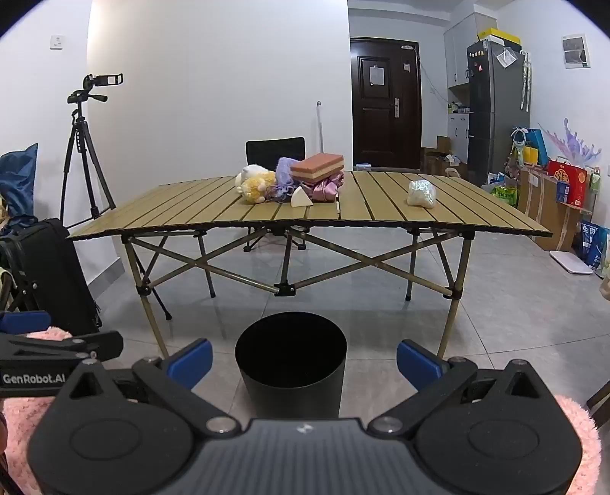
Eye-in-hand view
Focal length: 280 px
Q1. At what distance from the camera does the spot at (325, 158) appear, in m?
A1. 0.581 m

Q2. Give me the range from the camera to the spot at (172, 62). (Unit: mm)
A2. 1658 mm

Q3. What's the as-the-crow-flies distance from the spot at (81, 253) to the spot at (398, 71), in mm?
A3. 4514 mm

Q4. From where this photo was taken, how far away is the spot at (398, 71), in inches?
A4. 130.8 in

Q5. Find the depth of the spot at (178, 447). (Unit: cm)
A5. 4.5 cm

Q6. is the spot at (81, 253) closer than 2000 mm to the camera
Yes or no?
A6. Yes

